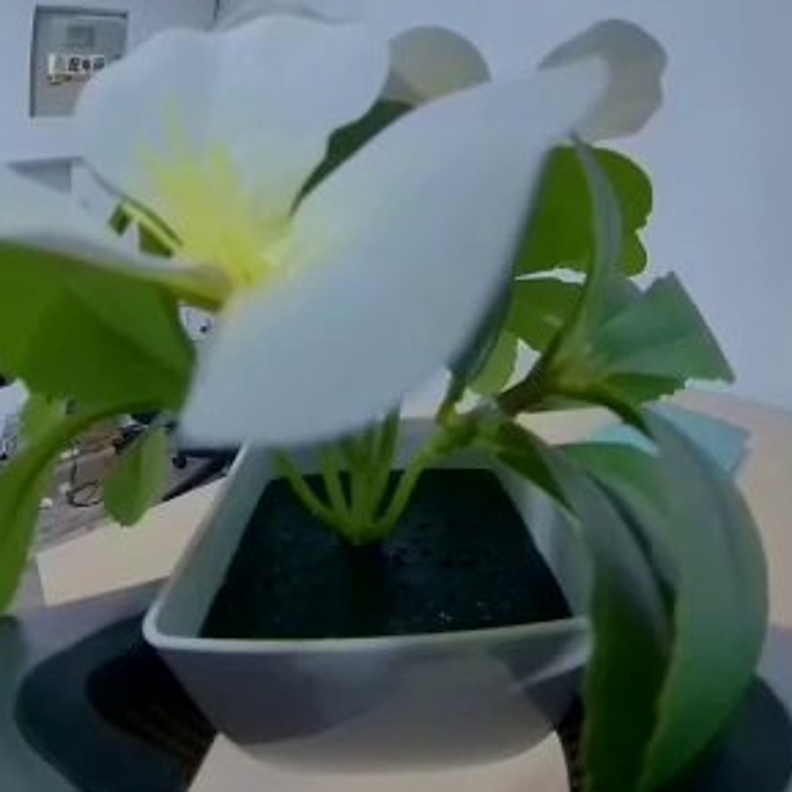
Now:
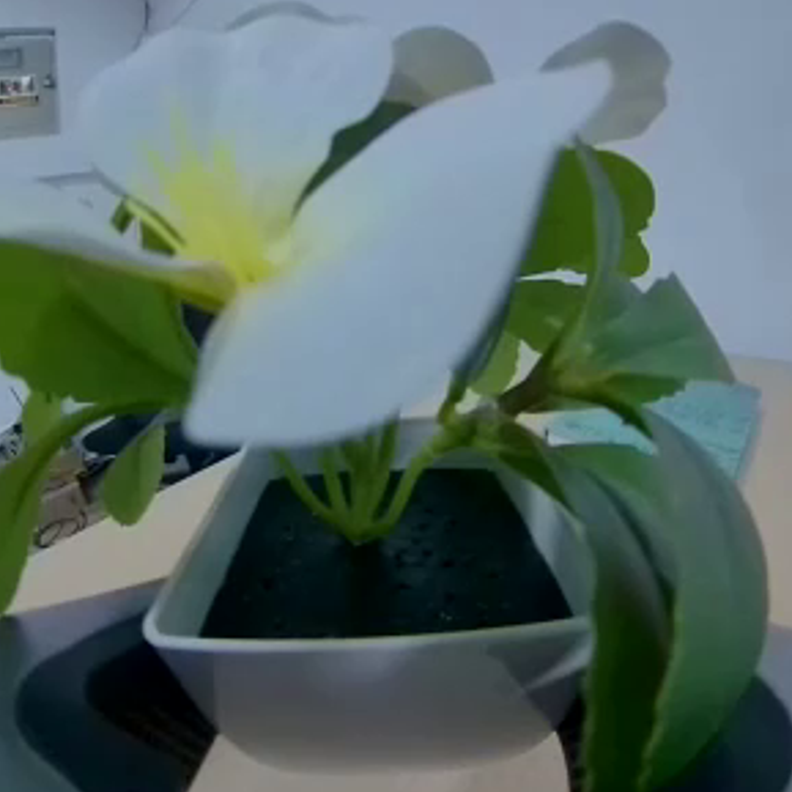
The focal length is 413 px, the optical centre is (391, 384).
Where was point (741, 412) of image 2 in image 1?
[723, 451]
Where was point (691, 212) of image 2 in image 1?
[713, 269]
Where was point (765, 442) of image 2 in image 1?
[742, 477]
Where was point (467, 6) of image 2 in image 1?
[533, 53]
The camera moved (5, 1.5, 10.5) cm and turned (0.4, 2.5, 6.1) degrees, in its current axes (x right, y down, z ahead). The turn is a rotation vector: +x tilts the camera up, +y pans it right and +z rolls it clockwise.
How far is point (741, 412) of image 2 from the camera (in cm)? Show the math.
Same point in image 1: (723, 451)
Lens distortion: too large to triangulate
Depth by eye: about 34.2 cm
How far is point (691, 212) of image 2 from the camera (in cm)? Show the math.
Same point in image 1: (713, 269)
Lens distortion: too large to triangulate
Depth by eye: about 60.6 cm
